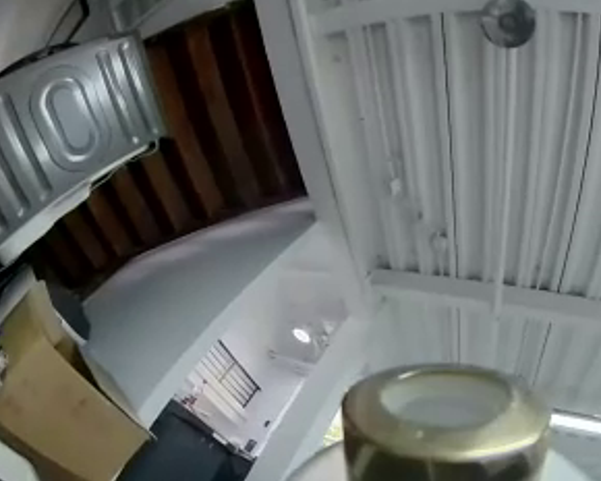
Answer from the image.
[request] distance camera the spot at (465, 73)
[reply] 4.8 feet
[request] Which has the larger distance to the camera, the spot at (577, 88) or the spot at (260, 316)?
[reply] the spot at (260, 316)
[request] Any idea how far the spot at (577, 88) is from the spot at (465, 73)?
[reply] 1.8 feet
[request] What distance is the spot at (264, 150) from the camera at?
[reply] 7.3 feet
